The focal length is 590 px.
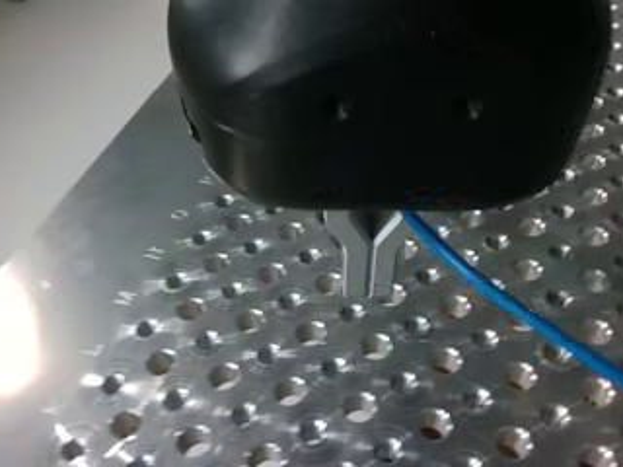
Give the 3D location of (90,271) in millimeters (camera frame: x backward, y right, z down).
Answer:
(-203, -75, 13)

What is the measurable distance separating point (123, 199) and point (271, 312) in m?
0.083

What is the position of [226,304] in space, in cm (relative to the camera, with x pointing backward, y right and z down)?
(-18.9, -2.7, 2.3)

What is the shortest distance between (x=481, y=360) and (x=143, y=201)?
0.136 meters

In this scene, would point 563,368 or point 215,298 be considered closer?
point 563,368

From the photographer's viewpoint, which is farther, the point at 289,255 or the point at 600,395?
the point at 289,255

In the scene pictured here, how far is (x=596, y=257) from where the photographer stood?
190 mm

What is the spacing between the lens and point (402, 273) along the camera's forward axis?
0.192 metres

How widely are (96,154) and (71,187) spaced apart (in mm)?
22

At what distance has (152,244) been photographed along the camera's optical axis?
0.211 metres

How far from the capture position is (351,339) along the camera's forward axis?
0.176 metres

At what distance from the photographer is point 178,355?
17.6 cm

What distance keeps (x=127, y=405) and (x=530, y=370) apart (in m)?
0.113

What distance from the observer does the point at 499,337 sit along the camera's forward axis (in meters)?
0.172

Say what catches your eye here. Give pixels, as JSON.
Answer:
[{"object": "blue cable", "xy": [532, 322]}]

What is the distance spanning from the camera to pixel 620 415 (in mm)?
152

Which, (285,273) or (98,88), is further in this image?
(98,88)

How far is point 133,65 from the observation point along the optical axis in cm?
31.4
